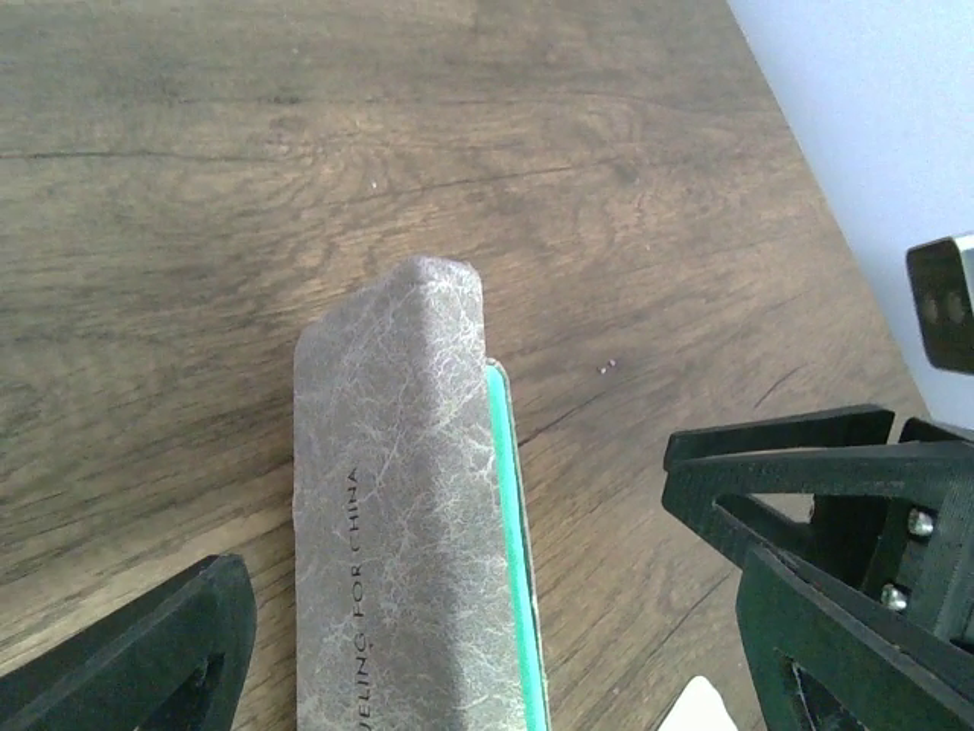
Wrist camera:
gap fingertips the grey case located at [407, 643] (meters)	0.034
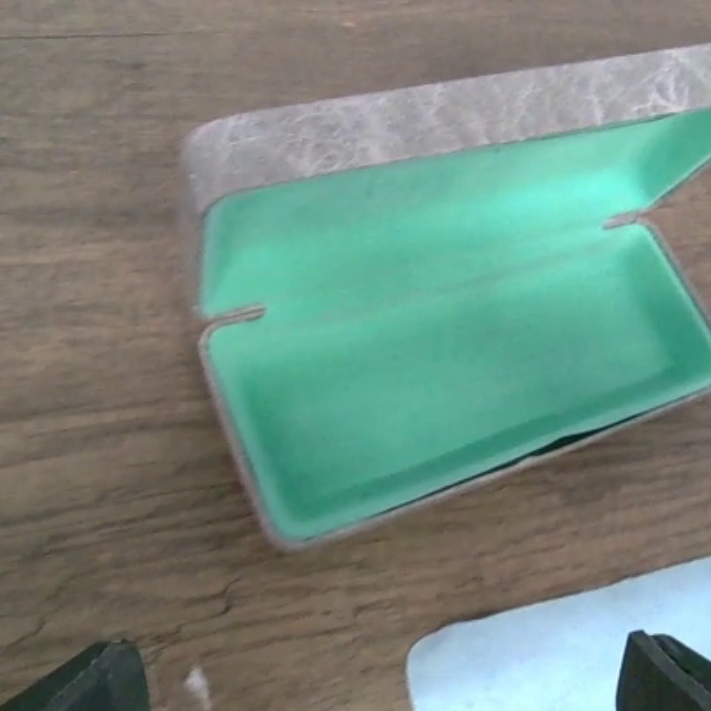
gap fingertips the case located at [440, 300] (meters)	0.154
